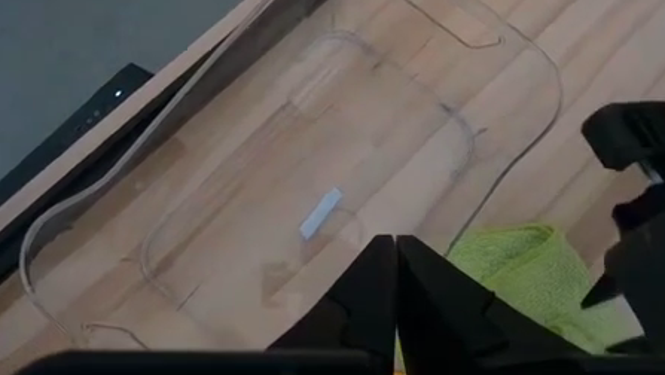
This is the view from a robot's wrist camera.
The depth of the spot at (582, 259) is 334 mm.
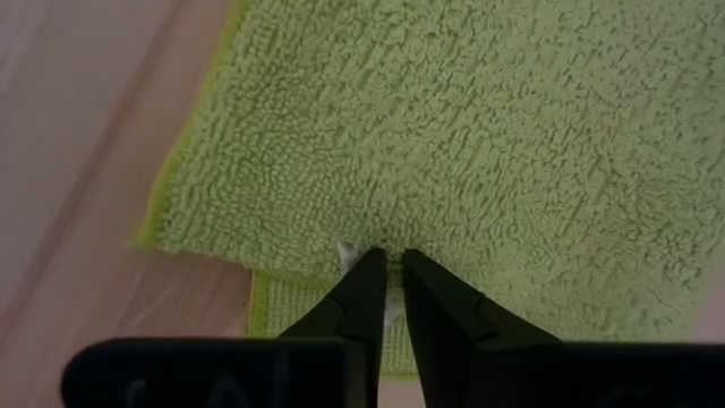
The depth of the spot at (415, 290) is 91 mm.
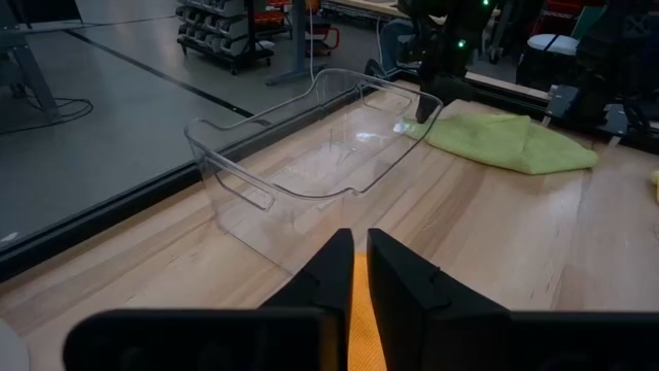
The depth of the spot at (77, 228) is 316 mm.
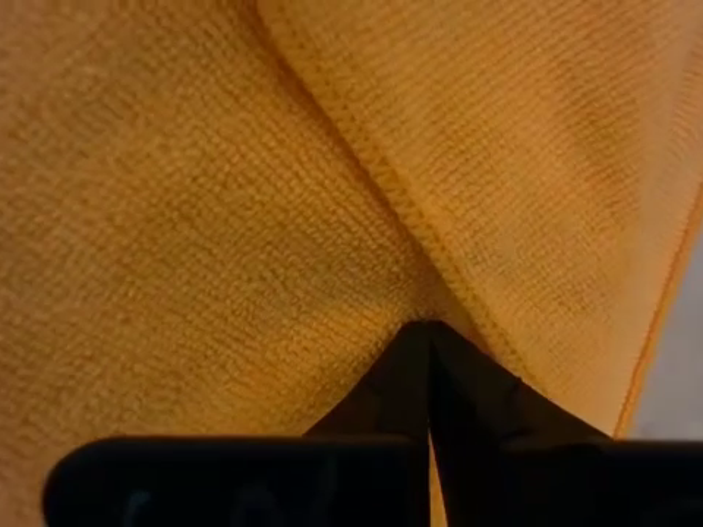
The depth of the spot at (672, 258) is 107 mm.
